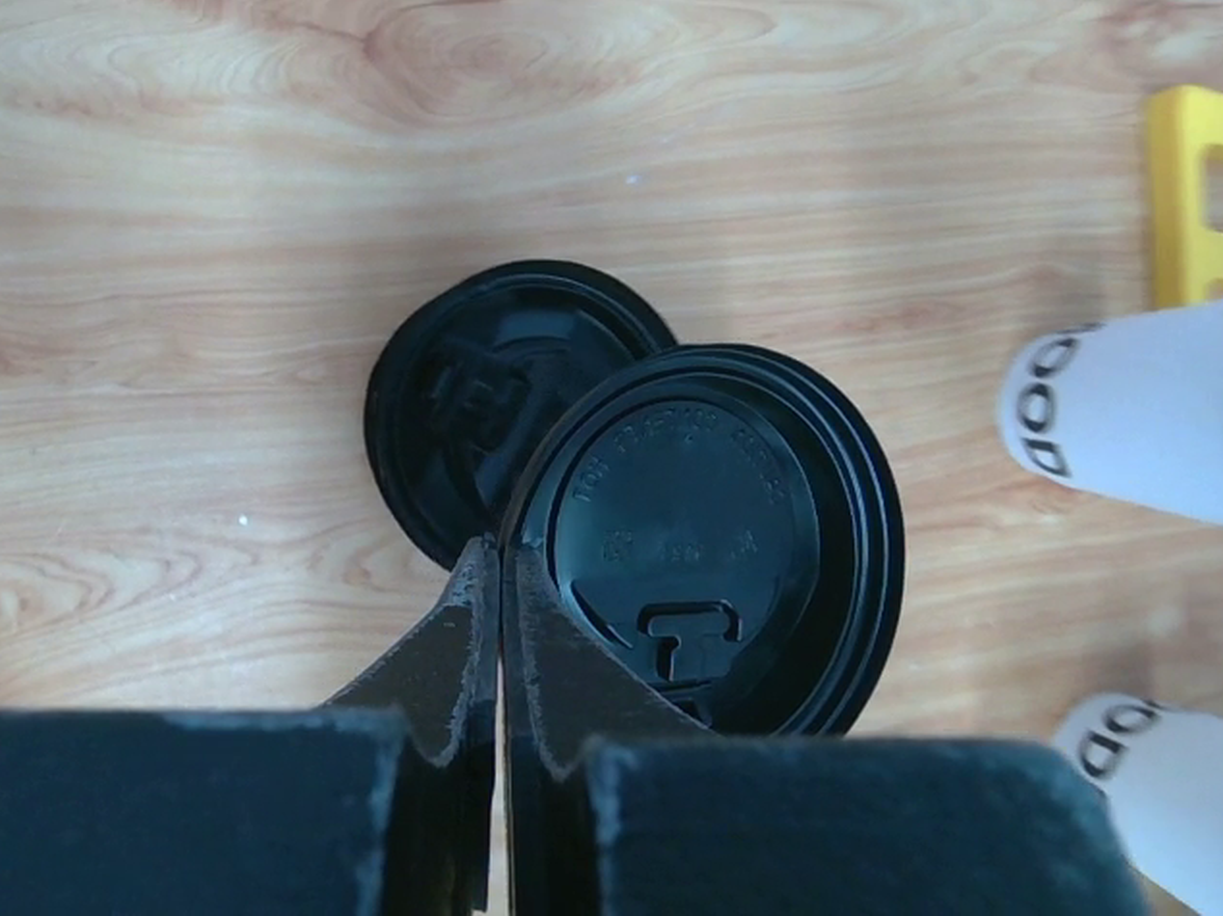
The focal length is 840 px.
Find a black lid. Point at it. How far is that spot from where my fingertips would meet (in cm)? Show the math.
Where the fingertips would meet: pixel (502, 559), depth ≈ 14.9 cm
Black lid: pixel (703, 510), depth ≈ 16.7 cm
Forward = object depth − fingertip depth = 16.7 − 14.9 = 1.8 cm
Right of the fingertips ≈ 4.0 cm
Down from the fingertips ≈ -0.8 cm
Straight-line distance = √(forward² + right² + down²) = √(1.8² + 4.0² + (-0.8)²) = 4.5 cm
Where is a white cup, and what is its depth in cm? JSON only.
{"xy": [1202, 780], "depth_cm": 30.1}
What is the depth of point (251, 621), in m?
0.287
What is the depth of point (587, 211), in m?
0.299
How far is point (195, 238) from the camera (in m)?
0.272
